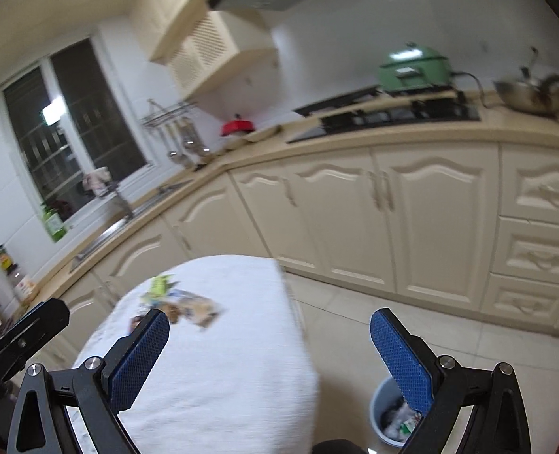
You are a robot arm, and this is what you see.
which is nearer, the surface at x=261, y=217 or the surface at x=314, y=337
surface at x=314, y=337
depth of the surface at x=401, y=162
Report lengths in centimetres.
61
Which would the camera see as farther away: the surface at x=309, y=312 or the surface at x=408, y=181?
surface at x=309, y=312
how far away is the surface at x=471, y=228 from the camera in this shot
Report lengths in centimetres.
55
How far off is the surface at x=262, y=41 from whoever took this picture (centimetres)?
104
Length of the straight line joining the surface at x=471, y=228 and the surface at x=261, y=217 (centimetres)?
96
